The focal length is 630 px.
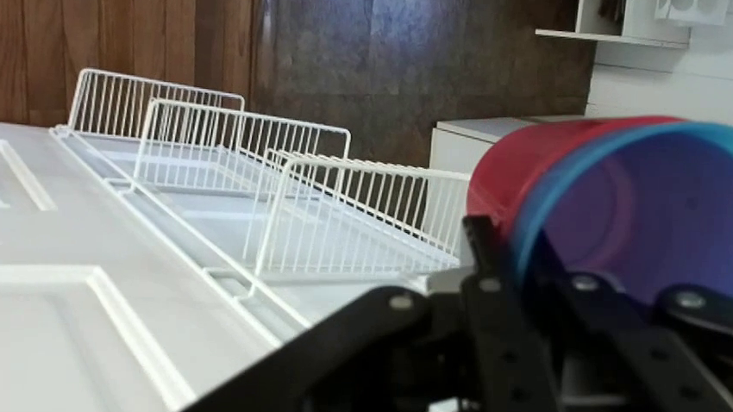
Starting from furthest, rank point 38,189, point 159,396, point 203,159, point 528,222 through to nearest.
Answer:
point 203,159
point 38,189
point 159,396
point 528,222

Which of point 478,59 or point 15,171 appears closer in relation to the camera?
point 15,171

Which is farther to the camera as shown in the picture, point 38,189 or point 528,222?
point 38,189

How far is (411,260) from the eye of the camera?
76.8 cm

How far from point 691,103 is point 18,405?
187.1 cm

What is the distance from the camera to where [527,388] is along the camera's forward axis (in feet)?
0.295

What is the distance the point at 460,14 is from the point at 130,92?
850mm

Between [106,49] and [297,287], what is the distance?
2.568ft

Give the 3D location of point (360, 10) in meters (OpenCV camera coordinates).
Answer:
(-0.015, -0.452, 1.449)

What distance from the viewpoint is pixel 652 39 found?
167.0 centimetres

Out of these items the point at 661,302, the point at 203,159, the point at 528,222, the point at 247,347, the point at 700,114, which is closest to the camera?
the point at 661,302

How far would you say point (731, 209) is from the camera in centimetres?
17.7

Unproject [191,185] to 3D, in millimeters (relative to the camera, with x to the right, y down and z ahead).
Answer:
(-256, -30, 939)

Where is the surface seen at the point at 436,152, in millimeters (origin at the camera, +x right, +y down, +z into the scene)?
(187, -144, 1669)

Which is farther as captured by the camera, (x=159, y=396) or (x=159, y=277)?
(x=159, y=277)

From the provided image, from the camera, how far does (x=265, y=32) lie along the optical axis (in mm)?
1336

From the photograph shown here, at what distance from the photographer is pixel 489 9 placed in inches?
65.87

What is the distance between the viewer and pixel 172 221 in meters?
0.740

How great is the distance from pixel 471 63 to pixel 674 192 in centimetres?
155.7

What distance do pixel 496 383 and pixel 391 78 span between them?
1498 mm

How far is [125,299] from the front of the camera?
1.633 ft

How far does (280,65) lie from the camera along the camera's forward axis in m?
1.375

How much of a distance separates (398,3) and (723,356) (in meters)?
1.485
